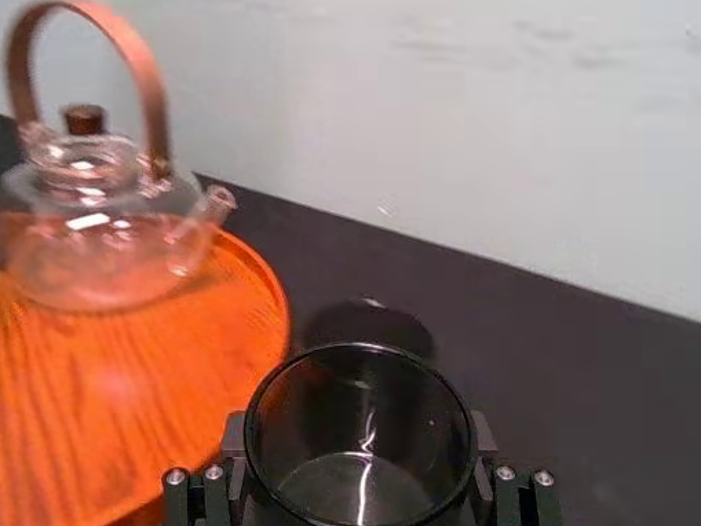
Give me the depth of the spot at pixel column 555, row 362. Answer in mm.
about 348 mm

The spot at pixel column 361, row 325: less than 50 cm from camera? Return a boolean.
true

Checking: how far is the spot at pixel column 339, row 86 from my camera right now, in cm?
about 48.3 cm

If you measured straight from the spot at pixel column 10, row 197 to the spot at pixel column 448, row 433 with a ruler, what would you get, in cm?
about 31.6 cm

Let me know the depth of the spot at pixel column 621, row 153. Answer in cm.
about 39.5 cm

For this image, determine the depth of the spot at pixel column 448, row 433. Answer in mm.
about 180 mm

